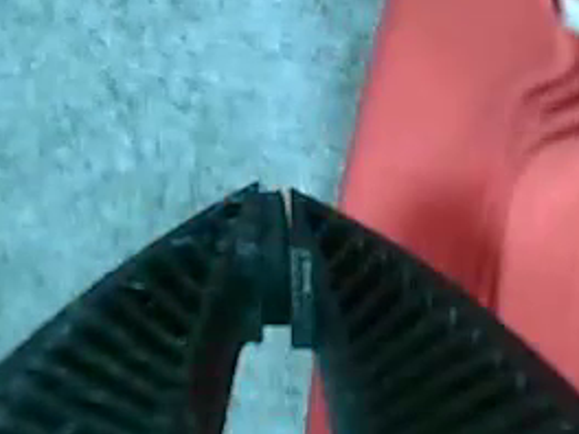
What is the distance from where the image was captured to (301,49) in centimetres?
16.9

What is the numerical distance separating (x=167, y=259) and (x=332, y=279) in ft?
0.063

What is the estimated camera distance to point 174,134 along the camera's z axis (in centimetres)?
18.4

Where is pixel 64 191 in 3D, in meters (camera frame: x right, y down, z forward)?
(-0.043, -0.005, 0.197)

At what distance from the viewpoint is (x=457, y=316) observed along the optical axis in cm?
10.9

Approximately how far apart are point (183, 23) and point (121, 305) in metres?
0.073

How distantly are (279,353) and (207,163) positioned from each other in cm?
4.8

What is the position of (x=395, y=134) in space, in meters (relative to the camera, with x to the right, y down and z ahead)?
(0.017, -0.013, 0.158)

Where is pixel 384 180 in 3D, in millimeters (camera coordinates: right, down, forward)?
(15, -6, 162)

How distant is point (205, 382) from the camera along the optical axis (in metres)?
0.108

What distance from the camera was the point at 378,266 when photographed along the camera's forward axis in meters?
0.119

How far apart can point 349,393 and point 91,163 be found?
0.104 meters

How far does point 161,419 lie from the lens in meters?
0.097

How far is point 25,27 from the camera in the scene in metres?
0.177

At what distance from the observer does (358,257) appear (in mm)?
122

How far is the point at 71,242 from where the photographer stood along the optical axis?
0.204m

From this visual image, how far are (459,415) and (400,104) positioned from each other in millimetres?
70

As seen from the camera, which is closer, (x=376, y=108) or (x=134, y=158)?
(x=376, y=108)
